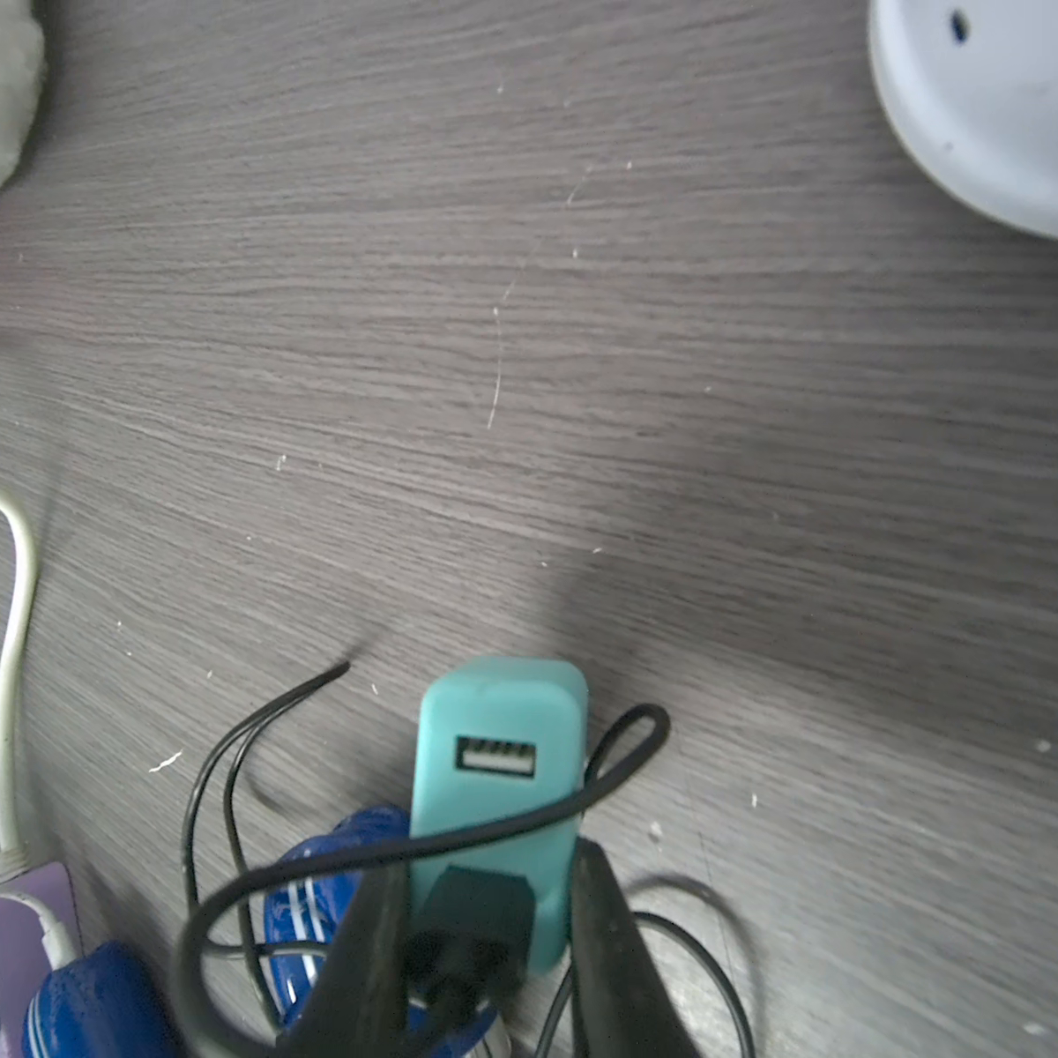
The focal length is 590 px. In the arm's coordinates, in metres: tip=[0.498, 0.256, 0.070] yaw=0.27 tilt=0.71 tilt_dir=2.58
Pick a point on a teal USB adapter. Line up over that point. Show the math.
Teal USB adapter: at (499, 789)
Spot straight below the gripper: (519, 870)
Offset right in the picture ≈ 0.000 m
Offset up in the picture ≈ 0.014 m
Picture right, in the arm's axes = (cos(yaw), sin(yaw)) = (cos(0.27), sin(0.27)) = (0.964, 0.267)
Picture up, in the arm's axes = (-sin(yaw), cos(yaw)) = (-0.267, 0.964)
Move = offset right · picture right + offset up · picture up = 0.000 · (0.964, 0.267) + 0.014 · (-0.267, 0.964) = (-0.004, 0.013) m
Goal = tip + move = (0.498, 0.256) + (-0.004, 0.013) = (0.494, 0.269) m
Length of the move = √((-0.004)² + 0.013²) = 0.014 m
Already lined up (within 0.02 m)? 0.014 < 0.02, so yes
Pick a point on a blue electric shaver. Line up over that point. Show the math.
Blue electric shaver: at (301, 914)
Spot straight below the gripper: (519, 870)
Offset right in the picture ≈ -0.078 m
Offset up in the picture ≈ -0.041 m
Picture right, in the arm's axes = (cos(yaw), sin(yaw)) = (cos(0.27), sin(0.27)) = (0.964, 0.267)
Picture up, in the arm's axes = (-sin(yaw), cos(yaw)) = (-0.267, 0.964)
Move = offset right · picture right + offset up · picture up = -0.078 · (0.964, 0.267) + (-0.041) · (-0.267, 0.964) = (-0.064, -0.060) m
Goal = tip + move = (0.498, 0.256) + (-0.064, -0.060) = (0.434, 0.196) m
Length of the move = √((-0.064)² + (-0.060)²) = 0.088 m
Already lined up (within 0.02 m)? 0.088 ≥ 0.02, so no
